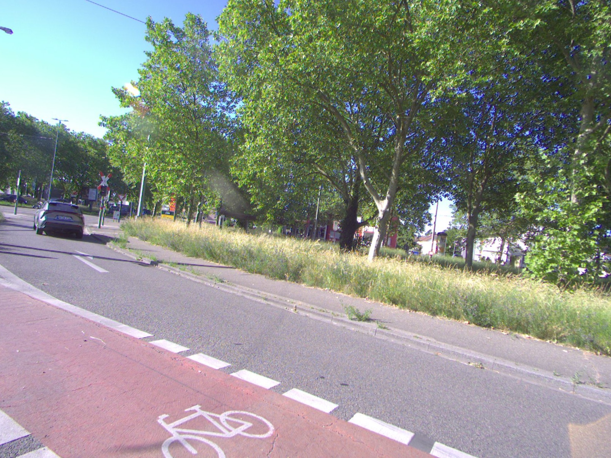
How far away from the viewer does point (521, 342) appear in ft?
22.8

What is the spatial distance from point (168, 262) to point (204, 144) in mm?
18070

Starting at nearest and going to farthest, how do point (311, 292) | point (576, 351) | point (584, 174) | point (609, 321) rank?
point (576, 351) → point (609, 321) → point (311, 292) → point (584, 174)

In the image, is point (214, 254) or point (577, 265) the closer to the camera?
point (577, 265)

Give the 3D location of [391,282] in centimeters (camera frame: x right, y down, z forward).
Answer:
(223, 133, 972)

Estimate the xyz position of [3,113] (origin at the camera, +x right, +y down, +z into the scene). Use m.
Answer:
(-55.86, -20.55, 70.97)

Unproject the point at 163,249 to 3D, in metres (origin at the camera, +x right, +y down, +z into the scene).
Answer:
(-6.50, 0.90, 17.29)

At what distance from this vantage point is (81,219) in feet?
58.8

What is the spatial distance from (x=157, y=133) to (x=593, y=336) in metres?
23.7

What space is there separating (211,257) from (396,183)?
11.0 m

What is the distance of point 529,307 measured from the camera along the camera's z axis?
817 centimetres

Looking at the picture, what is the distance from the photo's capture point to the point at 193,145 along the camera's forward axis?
2487 centimetres

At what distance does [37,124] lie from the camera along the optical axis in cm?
8056

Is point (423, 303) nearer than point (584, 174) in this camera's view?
Yes

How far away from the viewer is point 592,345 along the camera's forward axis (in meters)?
6.76

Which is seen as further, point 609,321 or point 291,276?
point 291,276

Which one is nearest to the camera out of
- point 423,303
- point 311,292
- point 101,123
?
point 423,303

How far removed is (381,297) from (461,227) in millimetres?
44494

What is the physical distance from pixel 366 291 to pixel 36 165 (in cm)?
8188

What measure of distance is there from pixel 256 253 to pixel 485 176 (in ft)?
72.7

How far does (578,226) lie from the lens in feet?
37.5

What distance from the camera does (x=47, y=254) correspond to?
11.9 meters

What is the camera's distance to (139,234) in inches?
870
